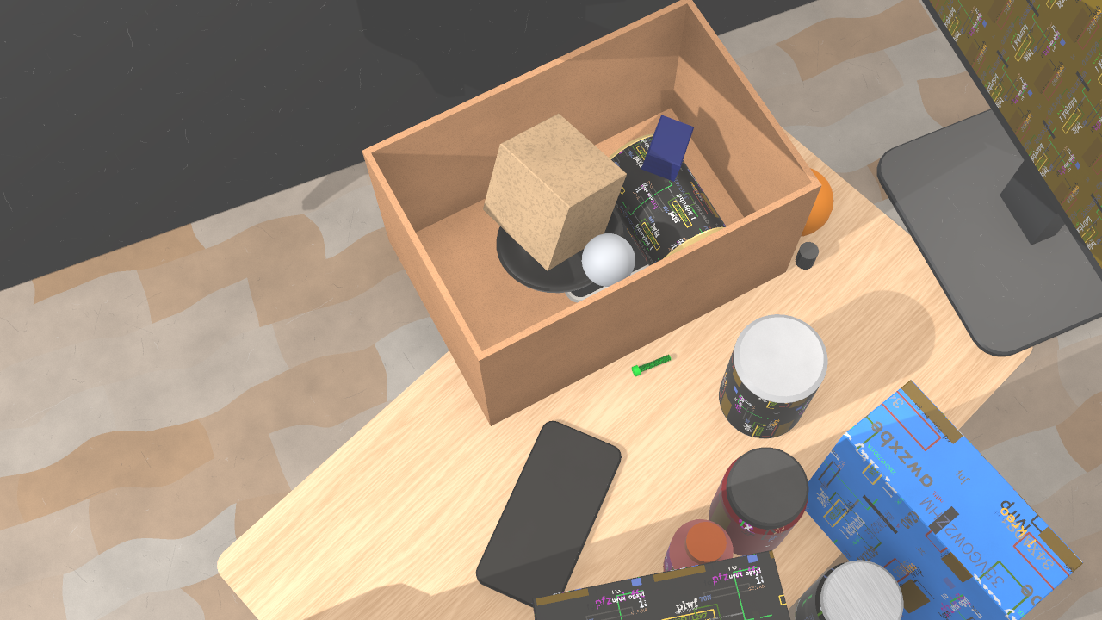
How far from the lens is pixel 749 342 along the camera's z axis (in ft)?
3.29

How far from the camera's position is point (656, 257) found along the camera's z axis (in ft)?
3.54

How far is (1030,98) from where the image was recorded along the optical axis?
103.5 centimetres

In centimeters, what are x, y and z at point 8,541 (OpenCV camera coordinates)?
(-45.3, 19.3, 106.2)

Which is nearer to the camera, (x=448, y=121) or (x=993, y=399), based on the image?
(x=448, y=121)

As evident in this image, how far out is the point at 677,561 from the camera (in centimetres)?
97.0

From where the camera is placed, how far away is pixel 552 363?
1031 mm

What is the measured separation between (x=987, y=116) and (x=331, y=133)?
69.8cm

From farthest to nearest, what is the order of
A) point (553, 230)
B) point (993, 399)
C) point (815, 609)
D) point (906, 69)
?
point (906, 69)
point (993, 399)
point (553, 230)
point (815, 609)

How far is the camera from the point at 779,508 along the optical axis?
94.9 centimetres

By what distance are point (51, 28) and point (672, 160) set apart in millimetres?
553

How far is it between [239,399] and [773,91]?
1.878 feet

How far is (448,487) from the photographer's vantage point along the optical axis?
107.4 cm

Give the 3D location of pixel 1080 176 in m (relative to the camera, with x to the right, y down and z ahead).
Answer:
(0.421, -0.106, 1.010)

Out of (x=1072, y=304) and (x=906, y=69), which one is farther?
(x=906, y=69)

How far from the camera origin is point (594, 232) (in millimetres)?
1052

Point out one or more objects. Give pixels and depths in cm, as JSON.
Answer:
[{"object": "box", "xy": [935, 516], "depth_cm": 86.4}, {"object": "cap", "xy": [807, 255], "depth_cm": 112.6}]

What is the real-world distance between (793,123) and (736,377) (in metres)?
0.31
